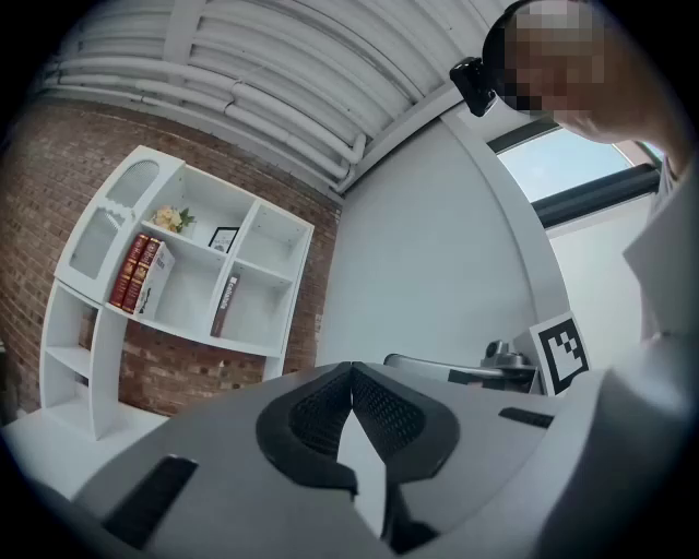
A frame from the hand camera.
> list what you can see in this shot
A white shelf unit with books, flowers and a small frame, a brick wall, ceiling pipes, a window, a tag panel, a person with a blurred face and the black gripper fingers.
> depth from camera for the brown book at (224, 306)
about 497 mm
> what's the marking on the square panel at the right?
It has a black and white blocky pattern, like a fiducial tag.
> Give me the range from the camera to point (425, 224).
about 692 mm
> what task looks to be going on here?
It isn't clear; the gripper looks empty and pointed toward a white shelf unit, with a person close by.
